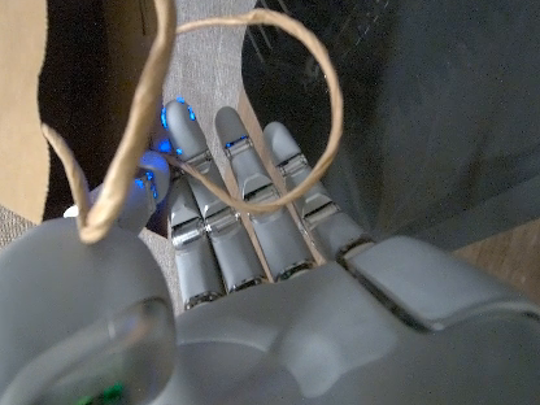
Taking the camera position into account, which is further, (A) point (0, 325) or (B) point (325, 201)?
(B) point (325, 201)

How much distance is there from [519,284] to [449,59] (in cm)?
11.2

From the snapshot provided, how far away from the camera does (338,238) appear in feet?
0.331

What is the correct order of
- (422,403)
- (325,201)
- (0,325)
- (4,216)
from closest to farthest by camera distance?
(0,325) → (422,403) → (325,201) → (4,216)

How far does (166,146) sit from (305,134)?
0.548 ft

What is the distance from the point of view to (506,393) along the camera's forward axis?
0.191 ft

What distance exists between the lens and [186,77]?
46.3 cm

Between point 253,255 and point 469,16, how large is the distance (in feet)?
0.552

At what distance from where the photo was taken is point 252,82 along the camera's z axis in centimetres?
24.8

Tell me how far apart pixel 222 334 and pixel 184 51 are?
485 mm

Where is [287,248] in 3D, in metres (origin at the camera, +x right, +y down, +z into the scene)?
(0.005, 0.015, 0.103)

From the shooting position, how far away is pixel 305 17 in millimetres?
219

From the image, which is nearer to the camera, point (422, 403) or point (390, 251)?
point (422, 403)

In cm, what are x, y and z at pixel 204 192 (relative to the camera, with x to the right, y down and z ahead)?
(-2.7, -0.4, 11.6)

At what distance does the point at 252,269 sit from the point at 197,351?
0.046 metres

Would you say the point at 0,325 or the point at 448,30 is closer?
the point at 0,325

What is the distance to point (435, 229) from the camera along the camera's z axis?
0.176 meters

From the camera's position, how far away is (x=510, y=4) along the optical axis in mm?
163

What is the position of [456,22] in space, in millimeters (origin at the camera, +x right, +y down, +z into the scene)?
(98, -90, 184)

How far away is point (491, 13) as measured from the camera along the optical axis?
0.557 ft

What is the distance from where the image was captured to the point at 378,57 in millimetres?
228

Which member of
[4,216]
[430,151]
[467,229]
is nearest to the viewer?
[467,229]

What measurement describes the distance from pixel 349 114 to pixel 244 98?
276 millimetres
